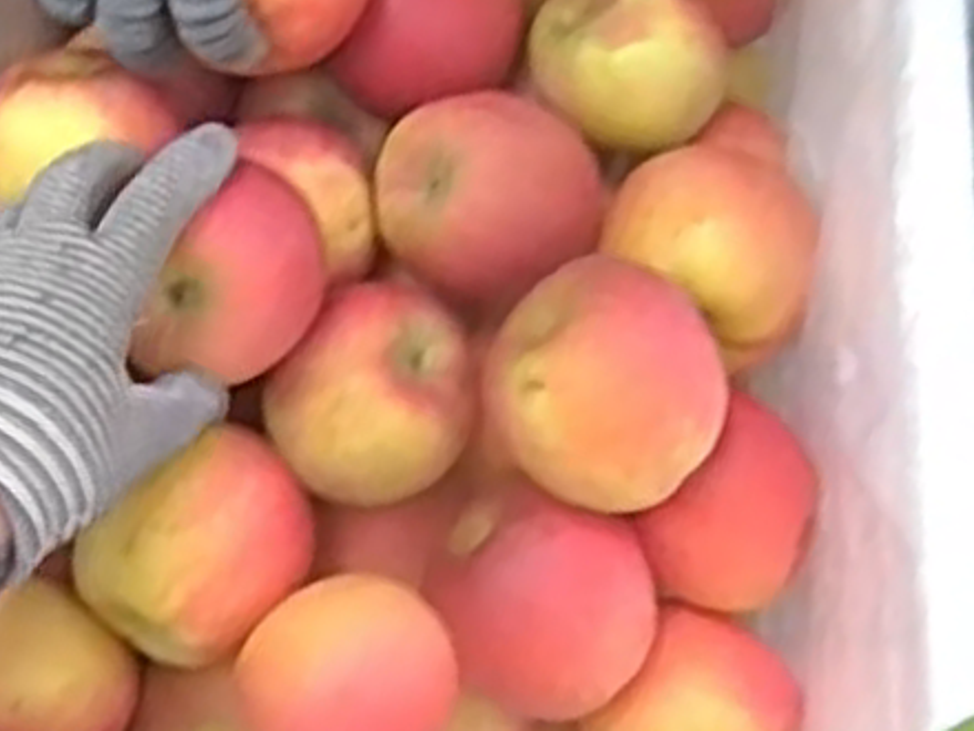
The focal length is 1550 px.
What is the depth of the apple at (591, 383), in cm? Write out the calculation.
Opposite edges: (605, 254), (605, 514)
Actual size ≈ 8.4 cm
Size in the image = 514 - 254 = 260 px
Depth = focal length * actual size / size in the image = 1550 * 8.4 / 260 = 50.1 cm
